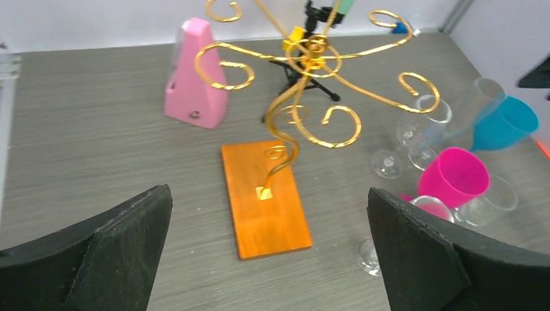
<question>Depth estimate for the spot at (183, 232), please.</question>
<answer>54.2 centimeters</answer>
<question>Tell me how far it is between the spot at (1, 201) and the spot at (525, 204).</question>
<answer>96.9 centimeters</answer>
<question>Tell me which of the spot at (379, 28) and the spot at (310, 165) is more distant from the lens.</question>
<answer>the spot at (379, 28)</answer>
